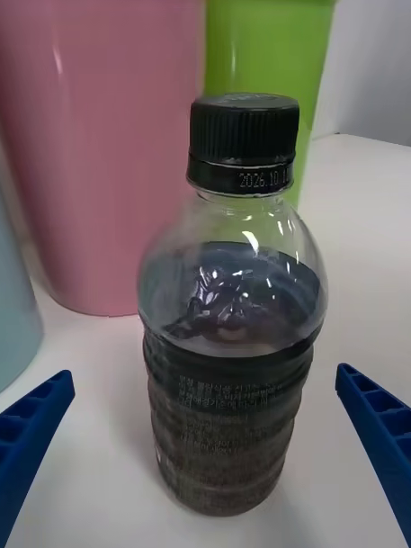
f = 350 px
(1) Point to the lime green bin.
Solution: 268,67
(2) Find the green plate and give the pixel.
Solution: I can't tell, because I don't see any green plate.
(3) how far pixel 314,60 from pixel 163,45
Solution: 16.4 cm
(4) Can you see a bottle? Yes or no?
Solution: Yes
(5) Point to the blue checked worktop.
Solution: I don't see any blue checked worktop in this image.
